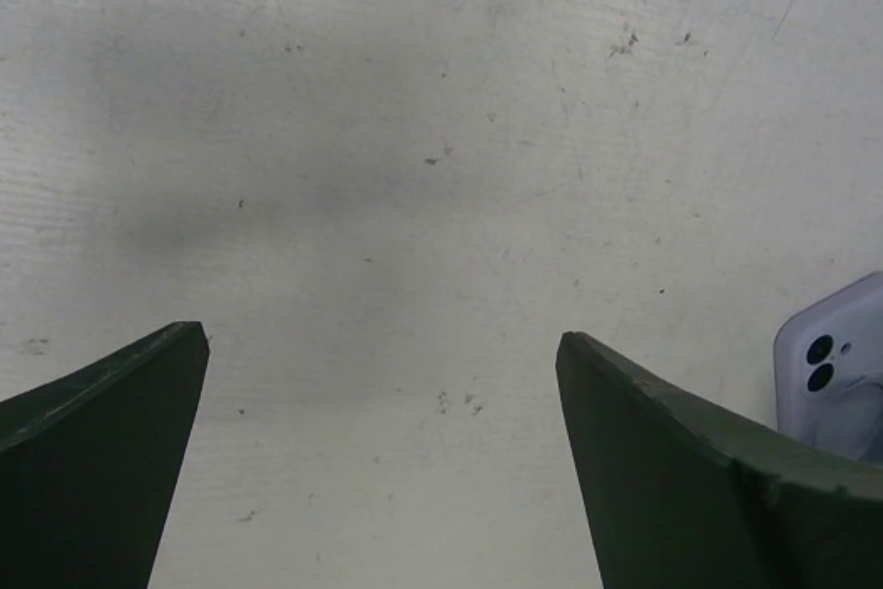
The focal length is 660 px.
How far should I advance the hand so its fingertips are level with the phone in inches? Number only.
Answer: 3.7
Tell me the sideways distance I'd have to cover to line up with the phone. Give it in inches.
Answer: right by 8.7
